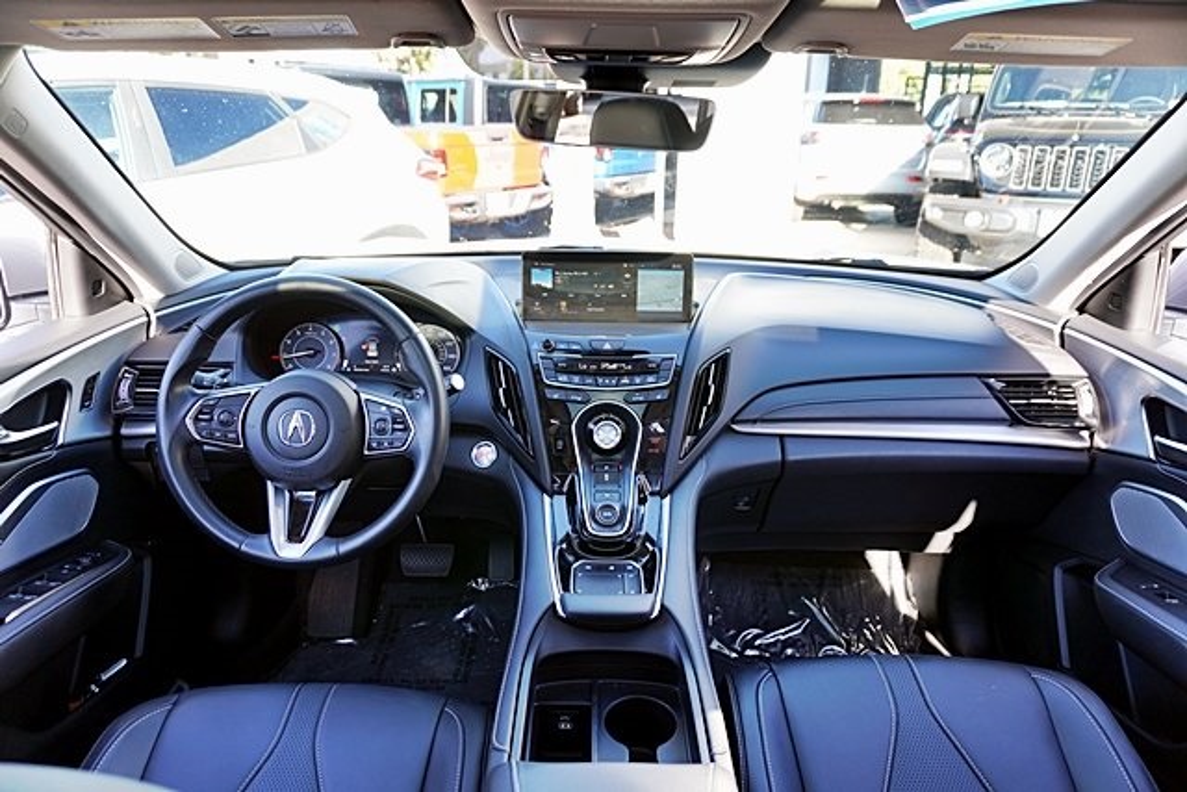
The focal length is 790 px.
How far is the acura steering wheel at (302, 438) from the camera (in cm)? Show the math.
Endpoints: (155, 421), (450, 421)
Real size ≈ 38.2 cm
Apparent size = 450 − 155 = 295 px
Distance = focal length × real size ÷ apparent size = 790 × 38.2 ÷ 295 = 102.3 cm
